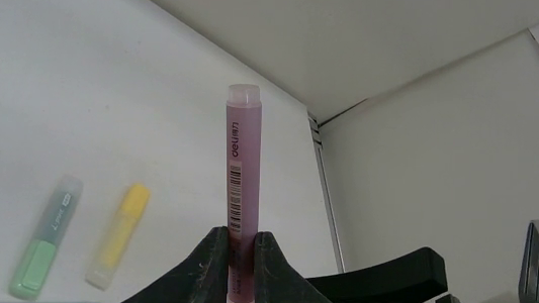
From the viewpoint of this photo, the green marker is thirty-two centimetres away.
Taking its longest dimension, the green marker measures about twelve centimetres.
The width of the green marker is two centimetres.
